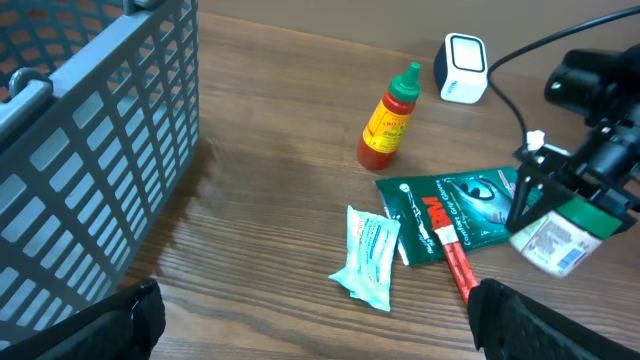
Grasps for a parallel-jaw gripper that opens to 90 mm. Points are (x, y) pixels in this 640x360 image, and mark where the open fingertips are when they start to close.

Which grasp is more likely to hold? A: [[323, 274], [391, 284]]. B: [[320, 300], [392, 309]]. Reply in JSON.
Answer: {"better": "A", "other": "slips"}

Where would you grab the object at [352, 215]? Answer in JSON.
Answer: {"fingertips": [[334, 249], [396, 267]]}

